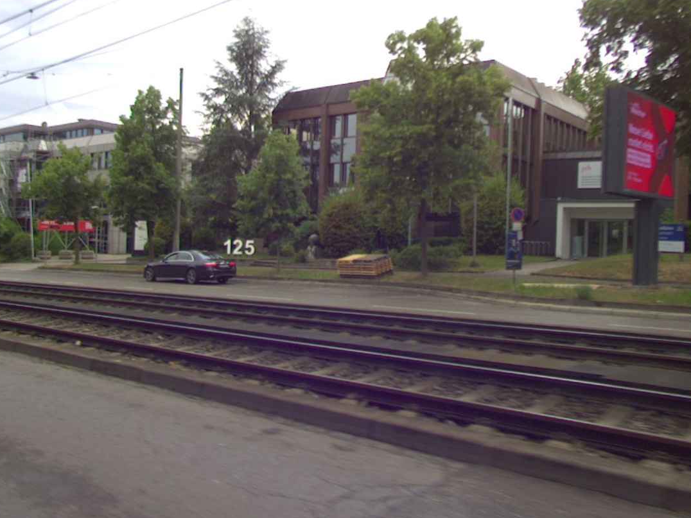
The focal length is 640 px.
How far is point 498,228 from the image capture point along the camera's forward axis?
3192cm

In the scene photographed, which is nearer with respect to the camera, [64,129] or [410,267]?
[410,267]

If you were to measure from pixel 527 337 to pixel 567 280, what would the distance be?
36.5 ft

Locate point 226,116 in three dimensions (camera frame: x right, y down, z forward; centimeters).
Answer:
(-824, -953, 4344)

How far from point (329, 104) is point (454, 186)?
22.7m

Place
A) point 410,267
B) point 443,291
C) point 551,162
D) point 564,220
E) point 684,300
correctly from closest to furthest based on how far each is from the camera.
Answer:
point 684,300, point 443,291, point 410,267, point 564,220, point 551,162

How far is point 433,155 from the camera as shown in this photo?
24442 millimetres

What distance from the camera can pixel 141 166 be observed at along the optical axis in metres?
34.4

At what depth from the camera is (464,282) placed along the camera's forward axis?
23.4 metres

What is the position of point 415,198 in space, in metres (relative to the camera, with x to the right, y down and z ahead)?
(2.76, -2.36, 25.37)

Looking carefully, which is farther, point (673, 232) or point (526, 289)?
point (673, 232)

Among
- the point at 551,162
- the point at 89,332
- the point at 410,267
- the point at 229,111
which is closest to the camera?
the point at 89,332

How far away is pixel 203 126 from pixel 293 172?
1763 cm

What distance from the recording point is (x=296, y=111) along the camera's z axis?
1774 inches

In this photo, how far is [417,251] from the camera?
29.8 meters

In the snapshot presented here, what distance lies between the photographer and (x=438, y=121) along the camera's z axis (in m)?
22.5

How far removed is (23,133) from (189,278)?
5577 centimetres

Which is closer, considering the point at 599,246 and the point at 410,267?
the point at 410,267

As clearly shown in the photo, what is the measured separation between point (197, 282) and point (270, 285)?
3.22 m

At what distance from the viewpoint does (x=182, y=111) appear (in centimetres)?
3593

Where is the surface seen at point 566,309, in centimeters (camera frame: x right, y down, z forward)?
(583, 130, 1733)

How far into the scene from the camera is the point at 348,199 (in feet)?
114

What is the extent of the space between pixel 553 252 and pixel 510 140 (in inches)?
288
